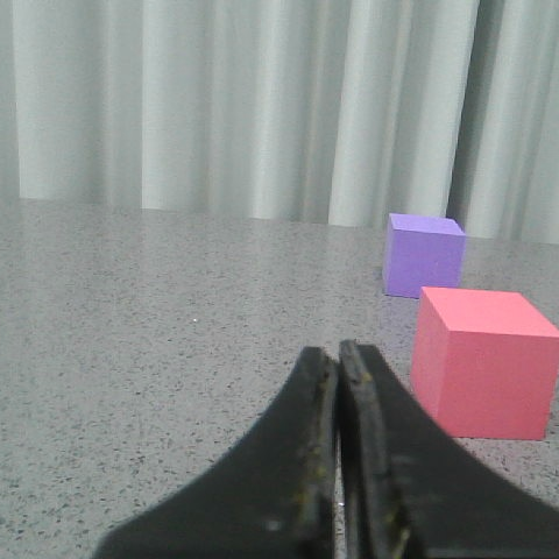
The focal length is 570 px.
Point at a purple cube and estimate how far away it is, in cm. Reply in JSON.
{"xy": [424, 254], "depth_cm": 47.8}
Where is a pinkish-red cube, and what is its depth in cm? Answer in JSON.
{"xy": [483, 362], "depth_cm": 28.7}
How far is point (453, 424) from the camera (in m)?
0.298
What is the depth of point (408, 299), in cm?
48.2
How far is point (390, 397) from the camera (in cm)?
9.4
